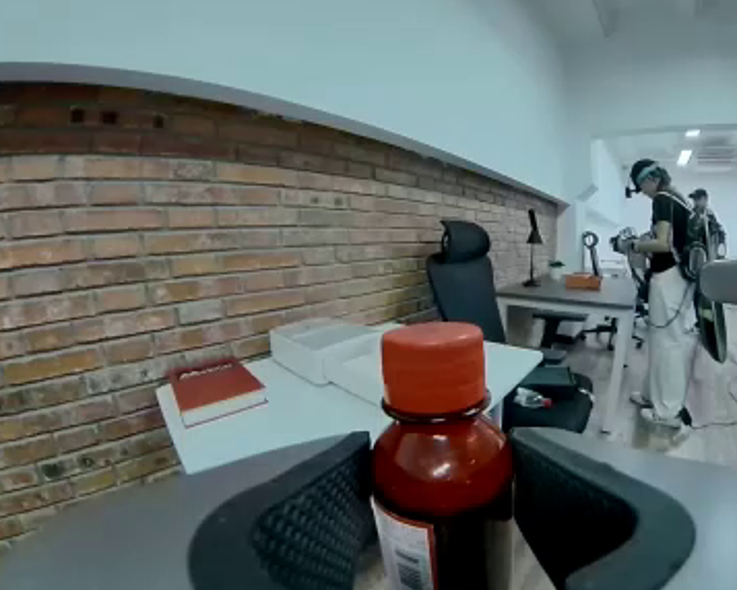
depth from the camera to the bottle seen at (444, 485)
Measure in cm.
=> Approximately 8.7 cm
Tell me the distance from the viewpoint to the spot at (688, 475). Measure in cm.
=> Approximately 4.7 cm
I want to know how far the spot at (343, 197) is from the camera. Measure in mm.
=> Approximately 993 mm
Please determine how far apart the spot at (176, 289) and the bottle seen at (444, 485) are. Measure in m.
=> Approximately 0.787 m
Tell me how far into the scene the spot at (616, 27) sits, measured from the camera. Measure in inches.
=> Approximately 66.2 in
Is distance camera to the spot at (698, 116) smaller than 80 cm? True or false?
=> False
